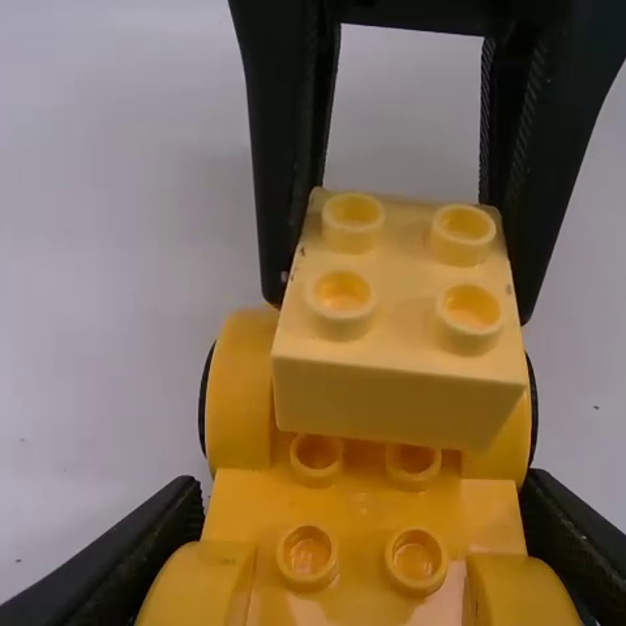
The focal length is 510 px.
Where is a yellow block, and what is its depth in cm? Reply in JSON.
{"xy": [399, 342], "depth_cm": 6.8}
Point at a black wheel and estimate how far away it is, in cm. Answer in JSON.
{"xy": [202, 401], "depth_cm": 9.3}
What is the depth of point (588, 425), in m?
0.12
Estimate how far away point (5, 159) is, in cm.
17.7
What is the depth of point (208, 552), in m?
0.07
